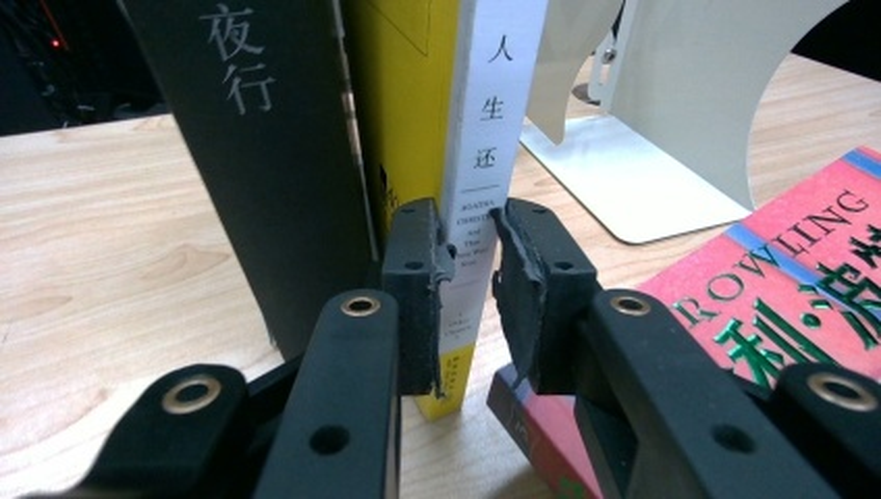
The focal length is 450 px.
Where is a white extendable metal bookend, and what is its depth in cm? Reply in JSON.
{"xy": [665, 134], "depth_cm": 28.9}
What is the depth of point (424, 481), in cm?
14.1
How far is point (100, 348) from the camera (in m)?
0.18
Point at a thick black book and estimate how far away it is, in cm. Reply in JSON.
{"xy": [271, 156], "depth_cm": 10.9}
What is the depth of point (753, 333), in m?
0.12
